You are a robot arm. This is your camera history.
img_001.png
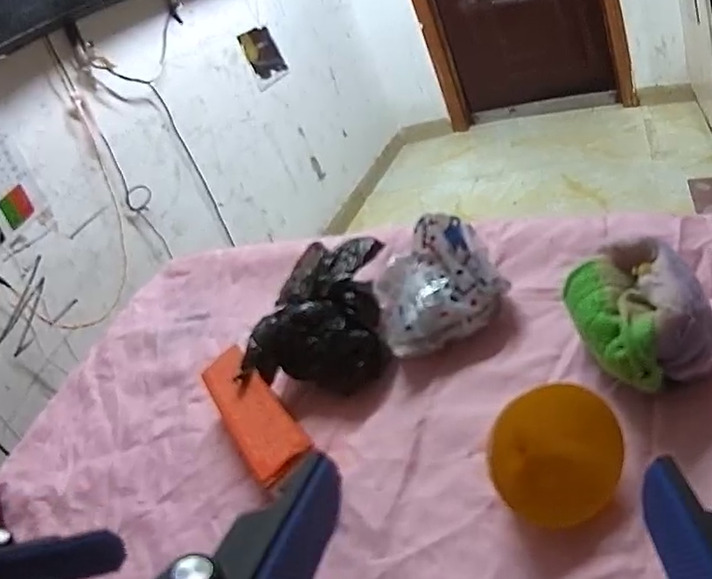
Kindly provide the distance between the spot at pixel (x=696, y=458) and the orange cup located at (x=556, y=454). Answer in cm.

Straight line: 5 cm.

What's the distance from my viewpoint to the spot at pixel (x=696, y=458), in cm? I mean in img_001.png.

13 cm.

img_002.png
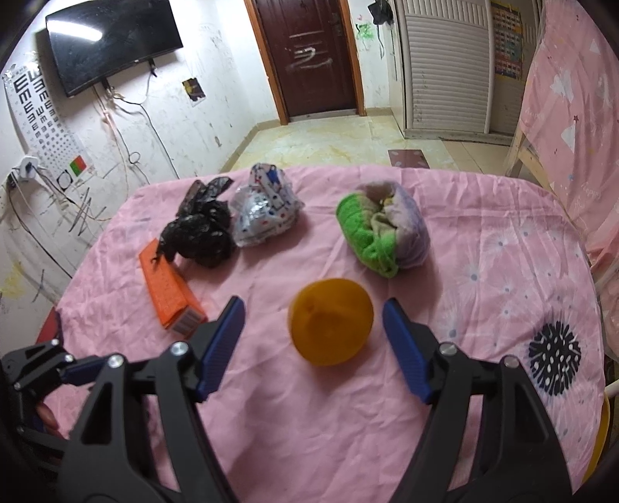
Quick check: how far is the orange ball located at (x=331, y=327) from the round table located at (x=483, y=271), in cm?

Somewhere around 10 cm.

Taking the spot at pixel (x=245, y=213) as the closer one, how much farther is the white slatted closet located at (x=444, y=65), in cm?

Roughly 98 cm farther from the camera.

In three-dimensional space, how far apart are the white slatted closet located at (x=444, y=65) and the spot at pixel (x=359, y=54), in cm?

Best guess: 87 cm.

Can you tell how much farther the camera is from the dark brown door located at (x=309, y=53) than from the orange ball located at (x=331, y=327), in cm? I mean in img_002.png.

The dark brown door located at (x=309, y=53) is farther by 168 cm.

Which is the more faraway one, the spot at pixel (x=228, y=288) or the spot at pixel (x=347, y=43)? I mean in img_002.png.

Probably the spot at pixel (x=347, y=43).

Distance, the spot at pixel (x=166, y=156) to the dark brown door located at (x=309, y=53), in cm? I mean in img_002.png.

Around 169 cm, point to point.

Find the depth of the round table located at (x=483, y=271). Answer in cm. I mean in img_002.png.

Roughly 12 cm.

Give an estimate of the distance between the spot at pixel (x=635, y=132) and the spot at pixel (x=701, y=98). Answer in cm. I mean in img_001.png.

Somewhere around 34 cm.

